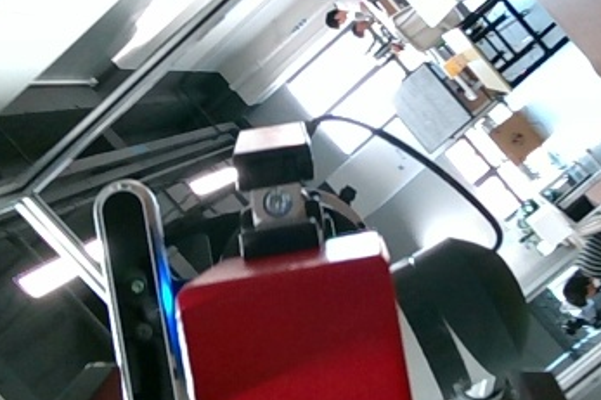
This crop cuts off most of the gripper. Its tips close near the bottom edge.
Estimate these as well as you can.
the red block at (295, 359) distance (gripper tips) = 1 centimeter
